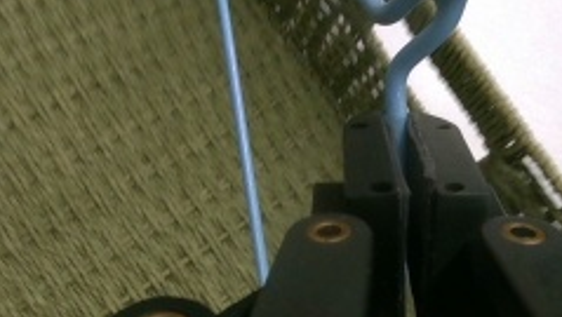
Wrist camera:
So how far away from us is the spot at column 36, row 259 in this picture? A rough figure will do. 25 cm
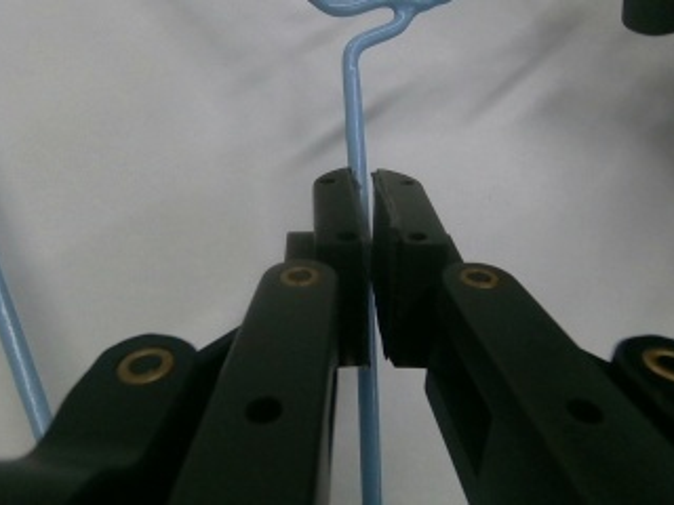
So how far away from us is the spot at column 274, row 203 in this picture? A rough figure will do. 14 cm
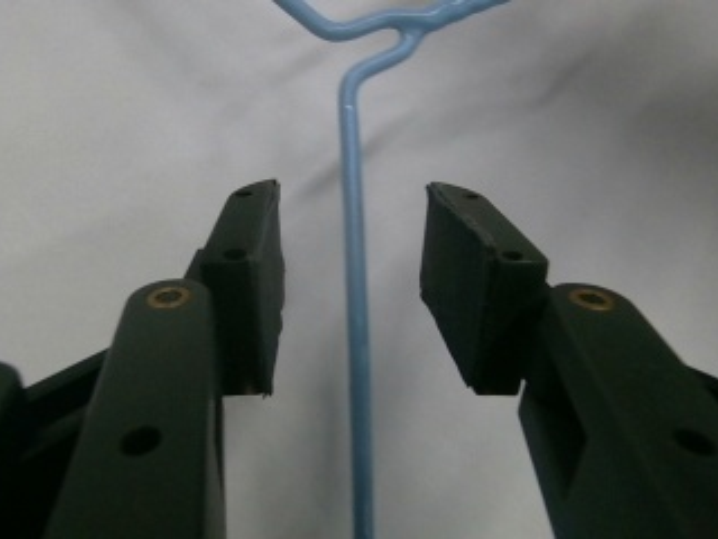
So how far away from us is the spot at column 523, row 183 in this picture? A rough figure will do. 16 cm
